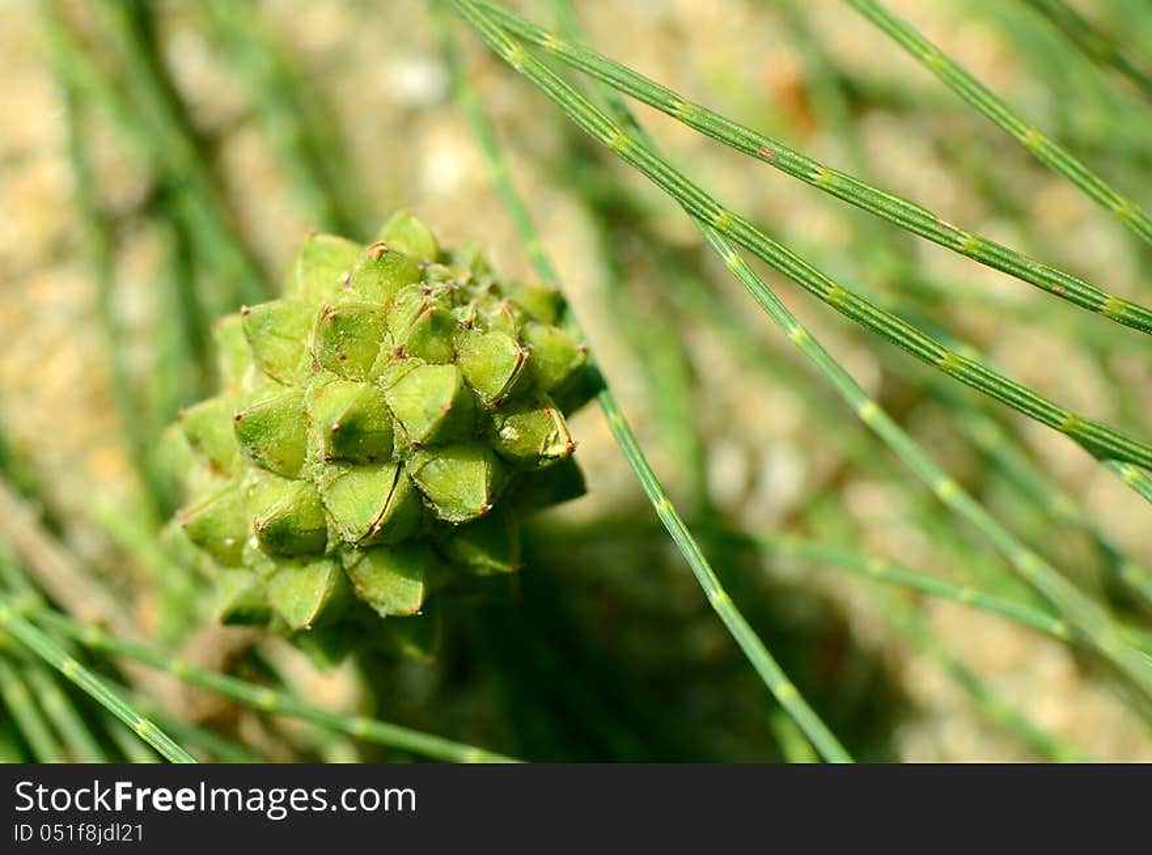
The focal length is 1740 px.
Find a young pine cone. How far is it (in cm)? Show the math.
Location: (378, 432)
Edge pixels: (221, 617), (520, 287)
Apparent size = sqrt((520 - 221)**2 + (617 - 287)**2) = 445 px
True size ~ 1.5 cm
Depth = focal length * true size / apparent size = 1740 * 1.5 / 445 = 5.9 cm
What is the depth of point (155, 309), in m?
0.08
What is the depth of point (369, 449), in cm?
5.7
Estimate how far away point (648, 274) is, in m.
0.09
